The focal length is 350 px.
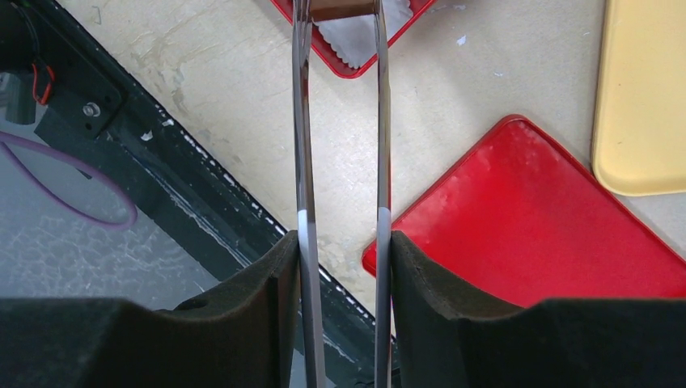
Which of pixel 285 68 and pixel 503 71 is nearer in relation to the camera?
pixel 503 71

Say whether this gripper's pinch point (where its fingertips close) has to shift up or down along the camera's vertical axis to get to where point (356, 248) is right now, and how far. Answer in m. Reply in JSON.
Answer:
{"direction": "down", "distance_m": 0.034}

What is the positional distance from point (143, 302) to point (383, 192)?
0.428 m

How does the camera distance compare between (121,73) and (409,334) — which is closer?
(409,334)

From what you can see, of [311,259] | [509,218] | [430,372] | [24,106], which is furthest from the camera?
[24,106]

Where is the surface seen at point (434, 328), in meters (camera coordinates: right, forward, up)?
(0.017, 0.068, -0.025)

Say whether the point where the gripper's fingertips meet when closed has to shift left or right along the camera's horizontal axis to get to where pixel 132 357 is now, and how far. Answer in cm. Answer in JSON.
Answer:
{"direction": "left", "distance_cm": 2.1}

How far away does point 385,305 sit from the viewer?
0.126 m

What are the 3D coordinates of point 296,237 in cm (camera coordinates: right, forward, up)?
(-2.0, 13.0, -1.4)

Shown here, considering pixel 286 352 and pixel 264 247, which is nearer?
pixel 286 352

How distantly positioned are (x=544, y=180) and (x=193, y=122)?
0.309m

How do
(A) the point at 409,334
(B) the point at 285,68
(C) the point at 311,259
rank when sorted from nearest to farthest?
(A) the point at 409,334
(C) the point at 311,259
(B) the point at 285,68

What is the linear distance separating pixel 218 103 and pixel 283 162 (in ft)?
0.248

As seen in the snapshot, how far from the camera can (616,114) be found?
0.831ft

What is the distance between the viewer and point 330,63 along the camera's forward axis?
0.224 metres

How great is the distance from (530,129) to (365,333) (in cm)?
27.7

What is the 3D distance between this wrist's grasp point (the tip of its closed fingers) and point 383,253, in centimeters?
2.3

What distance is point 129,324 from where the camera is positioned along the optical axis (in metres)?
0.036

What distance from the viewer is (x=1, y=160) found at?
1.218ft

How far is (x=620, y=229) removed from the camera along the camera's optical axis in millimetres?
293

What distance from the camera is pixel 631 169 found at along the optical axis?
0.882ft

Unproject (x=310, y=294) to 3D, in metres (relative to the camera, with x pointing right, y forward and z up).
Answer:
(-0.014, 0.121, -0.033)

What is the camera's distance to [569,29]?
0.773 ft

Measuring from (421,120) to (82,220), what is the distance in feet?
1.269

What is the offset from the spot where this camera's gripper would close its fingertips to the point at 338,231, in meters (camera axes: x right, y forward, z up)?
(-0.009, 0.200, -0.016)

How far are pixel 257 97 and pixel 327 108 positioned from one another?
0.200 feet

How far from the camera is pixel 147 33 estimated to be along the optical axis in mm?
288
